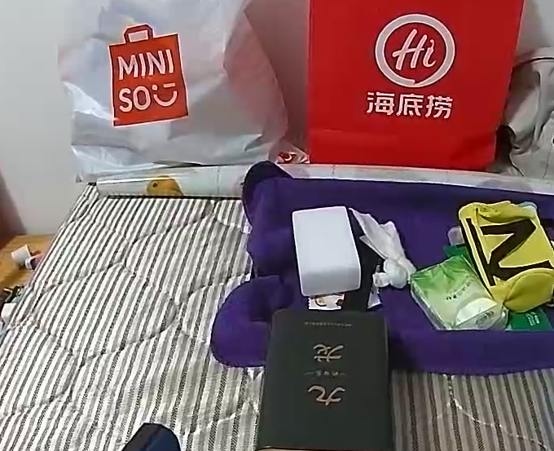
Answer this for the image: the green tissue pack located at (451, 293) closer to the camera than the white Miniso bag located at (160, 46)? Return a boolean.
true
What's the distance from my viewpoint to the white pack located at (323, 252)? [centimeters]
41.2 centimeters
Estimate the camera's range to the dark box located at (325, 405). [centimeters]
27.3 centimeters
Which is farther out, the purple towel located at (437, 348) or the red paper bag located at (412, 46)?
the red paper bag
Give me the depth of the yellow pouch located at (510, 254). [centimeters]
39.7 centimeters
